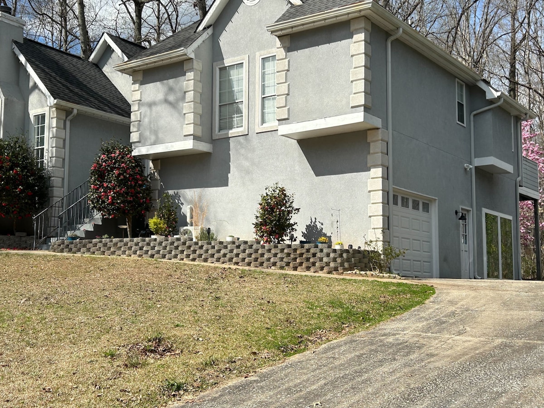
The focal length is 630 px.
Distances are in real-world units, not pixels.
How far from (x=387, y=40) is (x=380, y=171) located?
130 inches

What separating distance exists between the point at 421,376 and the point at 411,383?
21 cm

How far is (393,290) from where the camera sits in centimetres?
1091

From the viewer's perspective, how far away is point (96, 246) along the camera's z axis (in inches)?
647

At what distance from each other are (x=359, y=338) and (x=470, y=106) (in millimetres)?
13256

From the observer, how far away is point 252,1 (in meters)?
17.0

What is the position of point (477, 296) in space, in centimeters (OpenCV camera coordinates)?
(334, 151, 1024)

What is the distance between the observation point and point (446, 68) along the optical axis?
1769 cm

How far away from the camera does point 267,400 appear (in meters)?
5.64

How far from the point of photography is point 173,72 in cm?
1744

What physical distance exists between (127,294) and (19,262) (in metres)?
4.72

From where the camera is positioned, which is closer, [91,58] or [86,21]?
[91,58]

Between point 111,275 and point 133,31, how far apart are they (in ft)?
74.5

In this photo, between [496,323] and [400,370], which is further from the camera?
[496,323]

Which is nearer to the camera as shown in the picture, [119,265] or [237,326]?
[237,326]

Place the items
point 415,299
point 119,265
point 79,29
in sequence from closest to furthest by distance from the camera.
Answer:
1. point 415,299
2. point 119,265
3. point 79,29

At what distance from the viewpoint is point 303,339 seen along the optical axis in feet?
25.5

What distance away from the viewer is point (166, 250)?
51.2 feet

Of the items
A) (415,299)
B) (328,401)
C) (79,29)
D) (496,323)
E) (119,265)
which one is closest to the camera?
(328,401)

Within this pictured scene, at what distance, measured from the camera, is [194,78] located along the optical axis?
55.5 feet

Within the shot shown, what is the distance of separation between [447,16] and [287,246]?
59.1 ft

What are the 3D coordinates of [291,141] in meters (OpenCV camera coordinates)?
(0.49, -1.57, 15.75)

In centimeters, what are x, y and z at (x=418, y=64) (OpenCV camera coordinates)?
(382, -365, 1645)
